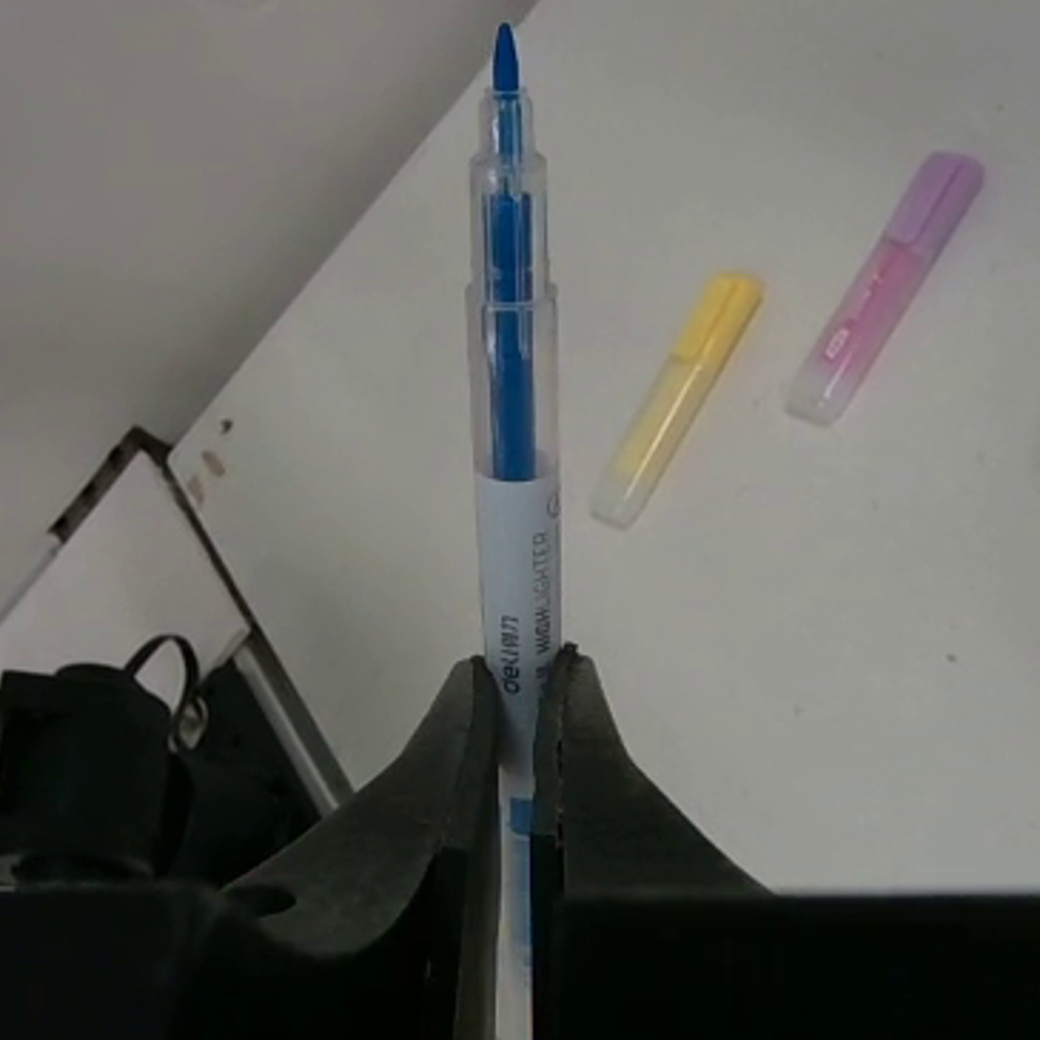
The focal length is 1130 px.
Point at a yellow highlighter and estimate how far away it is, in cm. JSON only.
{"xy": [728, 303], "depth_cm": 47.1}
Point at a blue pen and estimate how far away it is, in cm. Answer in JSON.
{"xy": [514, 294], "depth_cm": 11.5}
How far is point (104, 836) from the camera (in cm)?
40.6
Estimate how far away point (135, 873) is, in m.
0.417
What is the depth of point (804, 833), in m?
0.381
